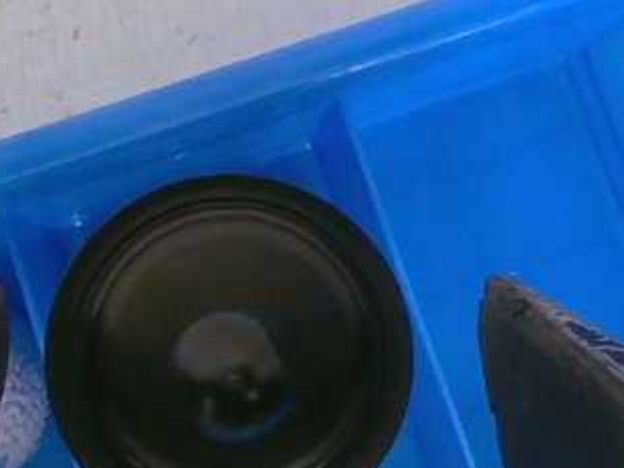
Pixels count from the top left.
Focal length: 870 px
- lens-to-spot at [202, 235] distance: 144 millimetres
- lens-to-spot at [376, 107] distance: 231 millimetres
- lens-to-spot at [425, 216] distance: 263 millimetres
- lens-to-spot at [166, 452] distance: 142 millimetres
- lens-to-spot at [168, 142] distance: 185 millimetres
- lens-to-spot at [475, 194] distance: 265 millimetres
